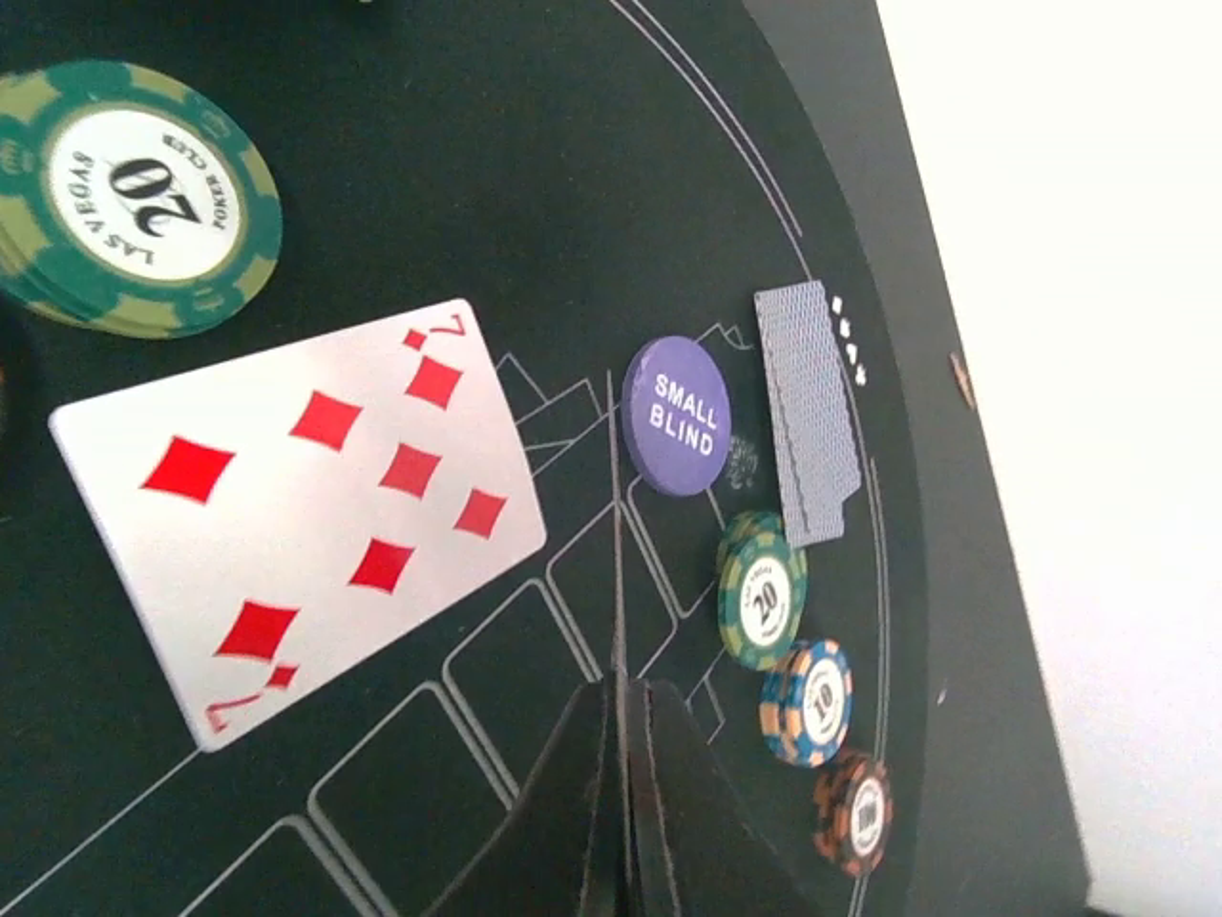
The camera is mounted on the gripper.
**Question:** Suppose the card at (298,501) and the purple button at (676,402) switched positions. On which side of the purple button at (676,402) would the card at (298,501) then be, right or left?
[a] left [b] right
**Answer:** [b] right

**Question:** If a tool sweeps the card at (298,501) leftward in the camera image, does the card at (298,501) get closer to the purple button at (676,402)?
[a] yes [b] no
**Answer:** [b] no

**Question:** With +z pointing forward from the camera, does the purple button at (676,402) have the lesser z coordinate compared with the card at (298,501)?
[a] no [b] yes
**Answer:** [a] no

